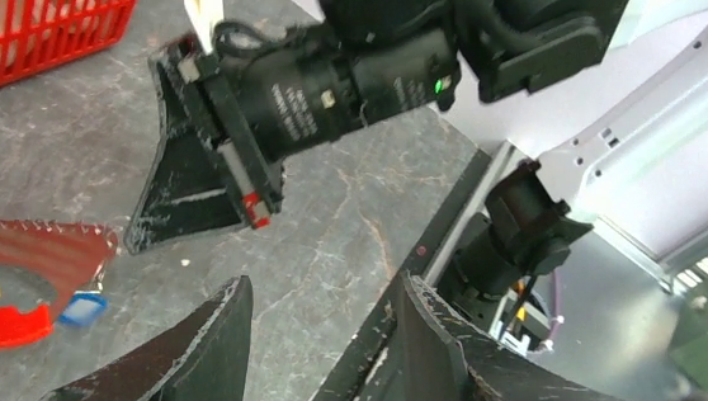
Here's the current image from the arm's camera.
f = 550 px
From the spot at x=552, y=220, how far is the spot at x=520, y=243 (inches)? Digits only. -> 1.4
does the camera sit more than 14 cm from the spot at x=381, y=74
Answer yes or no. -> yes
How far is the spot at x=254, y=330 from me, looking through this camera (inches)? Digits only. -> 17.3
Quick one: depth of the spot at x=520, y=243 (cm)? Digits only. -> 50.3
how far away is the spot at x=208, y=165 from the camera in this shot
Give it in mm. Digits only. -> 293
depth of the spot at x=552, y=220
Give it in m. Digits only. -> 0.485
